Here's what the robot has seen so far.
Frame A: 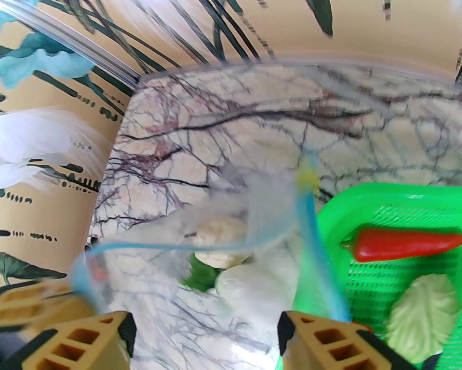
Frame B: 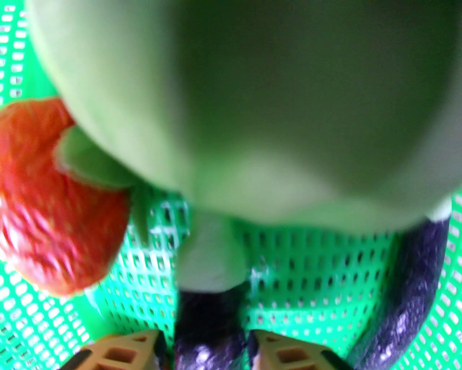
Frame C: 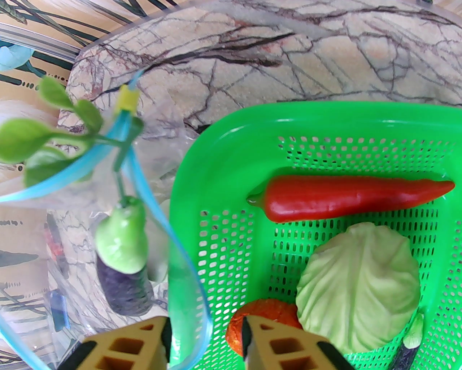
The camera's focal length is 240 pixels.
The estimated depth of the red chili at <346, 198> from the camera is 16 centimeters.
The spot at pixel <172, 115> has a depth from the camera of 29 centimeters.
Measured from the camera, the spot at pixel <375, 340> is 9 centimeters away.
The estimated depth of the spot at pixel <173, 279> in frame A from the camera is 37 centimeters.
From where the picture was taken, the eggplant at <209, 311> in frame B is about 8 centimeters away.
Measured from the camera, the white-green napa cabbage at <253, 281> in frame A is 29 centimeters away.
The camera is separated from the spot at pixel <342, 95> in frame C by 19 centimeters.
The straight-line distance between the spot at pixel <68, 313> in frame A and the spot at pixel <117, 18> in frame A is 50 centimeters.
